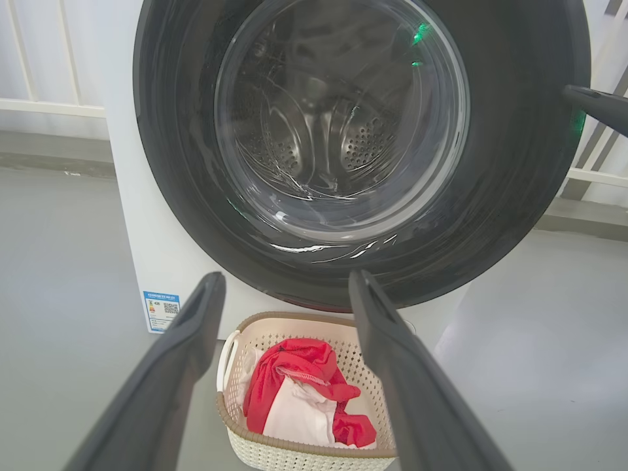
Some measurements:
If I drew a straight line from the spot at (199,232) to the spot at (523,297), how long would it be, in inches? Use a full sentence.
distance from the spot at (199,232) to the spot at (523,297) is roughly 36.6 inches
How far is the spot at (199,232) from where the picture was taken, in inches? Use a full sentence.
Relative to the camera, the spot at (199,232) sits at a depth of 18.1 inches.
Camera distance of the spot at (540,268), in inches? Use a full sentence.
The spot at (540,268) lies at roughly 43.8 inches from the camera.
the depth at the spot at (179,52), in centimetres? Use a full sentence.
The spot at (179,52) is at a depth of 34.2 centimetres.
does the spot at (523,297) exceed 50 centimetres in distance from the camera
yes
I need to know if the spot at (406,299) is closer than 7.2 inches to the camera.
no
